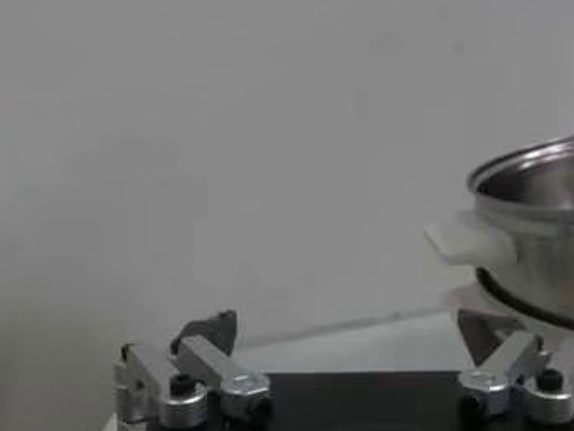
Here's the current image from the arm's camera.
Guess how far pixel 549,282 is from the lens.
A) 20 inches B) 13 inches
-> B)
Is pixel 561,280 set back farther from the camera than pixel 504,159?
A) Yes B) No
-> B)
How far would I have to move to get from pixel 549,282 to pixel 313,248 in a straight line?
A) 7 inches B) 16 inches C) 11 inches D) 23 inches
-> B)
Estimate the true distance between pixel 298,68 and pixel 197,285.
A) 12 inches B) 20 inches C) 34 inches
-> A)
Report the depth value at pixel 431,342.
A) 25 inches B) 17 inches
-> A)
Pixel 431,342 to pixel 504,159, how far?
A) 20 inches B) 10 inches C) 37 inches
-> B)
depth from camera for pixel 313,248
A) 55 inches B) 28 inches C) 14 inches
-> B)
